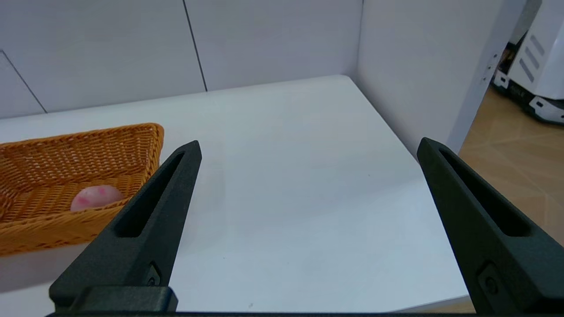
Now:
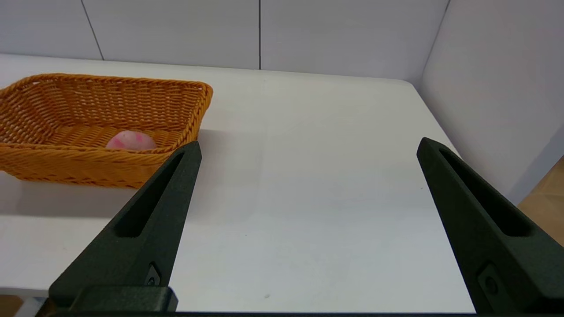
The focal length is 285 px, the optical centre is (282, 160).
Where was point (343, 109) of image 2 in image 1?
[290, 115]
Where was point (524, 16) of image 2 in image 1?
[417, 13]
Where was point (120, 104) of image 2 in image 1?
[75, 159]
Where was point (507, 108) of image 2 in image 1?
[422, 92]
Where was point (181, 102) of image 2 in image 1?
[136, 145]
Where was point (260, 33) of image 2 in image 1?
[198, 57]
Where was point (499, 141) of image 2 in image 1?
[423, 120]
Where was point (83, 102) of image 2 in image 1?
[37, 165]
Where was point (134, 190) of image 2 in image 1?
hidden
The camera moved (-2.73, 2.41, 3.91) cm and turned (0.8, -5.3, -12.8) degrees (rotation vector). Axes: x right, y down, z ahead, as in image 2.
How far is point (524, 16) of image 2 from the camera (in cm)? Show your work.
In image 1: (417, 13)
Lens distortion: small
Without the rotation = (417, 13) rotated by (-0.8, 5.3, 12.8) degrees = (481, 48)
Disparity in x = 481 − 524 = -43 px
Pixels from centre = 481 − 282 = 199 px
Depth = (focal length × move right − pixels from centre × move ahead) / disparity = (285 × (-2.73) − 199 × 3.91) / (-43) = (-778.05 − 778.09) / (-43) = -1556.14 / (-43) = 36.2 cm
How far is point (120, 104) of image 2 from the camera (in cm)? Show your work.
In image 1: (75, 159)
Lens distortion: small
Without the rotation = (75, 159) rotated by (-0.8, 5.3, 12.8) degrees = (117, 123)
Disparity in y = 123 − 104 = 19 px
Pixels from centre = 123 − 160 = -37 px
Depth = (focal length × move down − pixels from centre × move ahead) / disparity = (285 × 2.41 − (-37) × 3.91) / 19 = (686.85 − (-144.67)) / 19 = 831.52 / 19 = 43.8 cm
